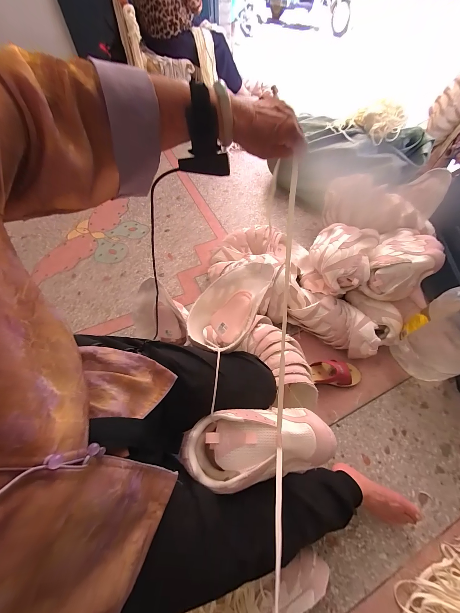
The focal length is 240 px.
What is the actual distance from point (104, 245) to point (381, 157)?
1.309 meters

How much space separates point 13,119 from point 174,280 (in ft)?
2.701

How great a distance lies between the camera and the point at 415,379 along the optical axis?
80.3 centimetres

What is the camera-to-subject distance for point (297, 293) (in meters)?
0.794

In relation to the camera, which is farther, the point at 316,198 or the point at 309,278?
the point at 316,198

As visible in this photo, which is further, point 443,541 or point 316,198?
point 316,198

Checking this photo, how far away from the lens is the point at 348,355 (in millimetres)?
816

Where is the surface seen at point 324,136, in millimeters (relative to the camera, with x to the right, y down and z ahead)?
(440, -788, 1103)

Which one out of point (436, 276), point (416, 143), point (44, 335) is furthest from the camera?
point (416, 143)

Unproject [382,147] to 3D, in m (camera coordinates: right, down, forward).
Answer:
(0.688, -0.718, 1.075)

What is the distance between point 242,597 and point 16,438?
0.556 meters

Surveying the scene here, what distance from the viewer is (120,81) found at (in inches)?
9.33

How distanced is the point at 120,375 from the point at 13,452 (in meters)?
0.154

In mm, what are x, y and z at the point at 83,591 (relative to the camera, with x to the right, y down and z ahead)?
(-141, 275, 229)

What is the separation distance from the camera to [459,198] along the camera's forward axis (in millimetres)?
900

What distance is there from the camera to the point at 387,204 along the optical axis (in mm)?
877

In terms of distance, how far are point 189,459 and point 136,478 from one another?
4.10 inches

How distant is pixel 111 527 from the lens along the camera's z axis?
0.252 metres

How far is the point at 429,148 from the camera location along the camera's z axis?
3.513 feet

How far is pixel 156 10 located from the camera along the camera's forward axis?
1231 mm

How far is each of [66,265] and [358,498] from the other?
126.9 centimetres

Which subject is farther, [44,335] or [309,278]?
[309,278]

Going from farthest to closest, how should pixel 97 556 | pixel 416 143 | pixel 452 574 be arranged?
pixel 416 143 → pixel 452 574 → pixel 97 556
